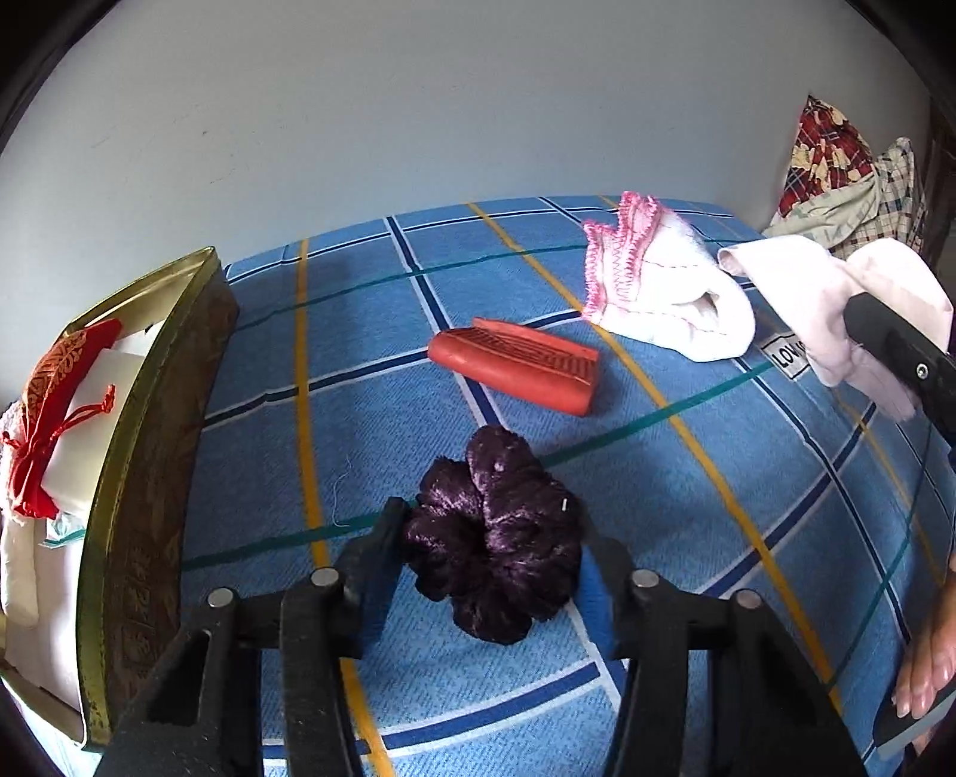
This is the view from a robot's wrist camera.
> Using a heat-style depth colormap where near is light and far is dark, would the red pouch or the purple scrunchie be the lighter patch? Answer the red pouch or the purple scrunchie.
the purple scrunchie
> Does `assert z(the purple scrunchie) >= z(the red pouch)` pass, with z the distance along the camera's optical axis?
no
